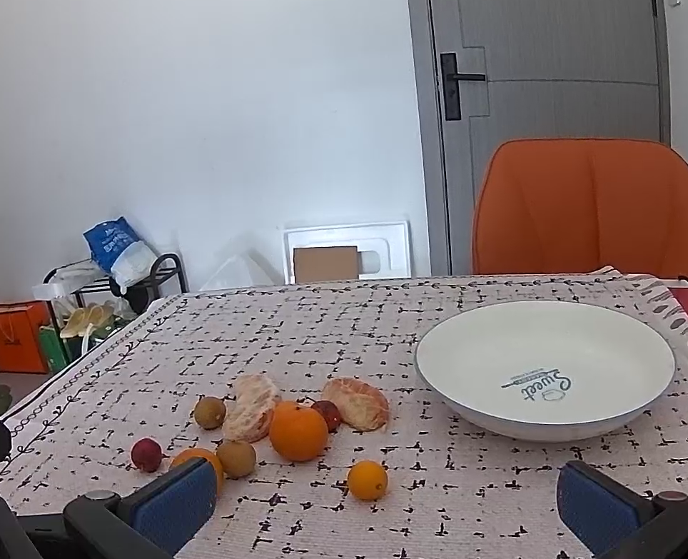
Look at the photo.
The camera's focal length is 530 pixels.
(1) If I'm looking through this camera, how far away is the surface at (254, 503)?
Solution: ~32.0 centimetres
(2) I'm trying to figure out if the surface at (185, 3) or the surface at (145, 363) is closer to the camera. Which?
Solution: The surface at (145, 363)
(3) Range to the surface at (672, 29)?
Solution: ~140.5 centimetres
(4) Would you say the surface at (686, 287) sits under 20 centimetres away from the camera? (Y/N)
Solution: N
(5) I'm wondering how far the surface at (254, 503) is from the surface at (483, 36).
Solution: ~171.5 centimetres
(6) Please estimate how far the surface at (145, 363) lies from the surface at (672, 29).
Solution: ~182.8 centimetres
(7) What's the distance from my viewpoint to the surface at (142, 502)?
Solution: ~9.3 centimetres
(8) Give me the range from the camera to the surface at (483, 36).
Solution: ~163.2 centimetres
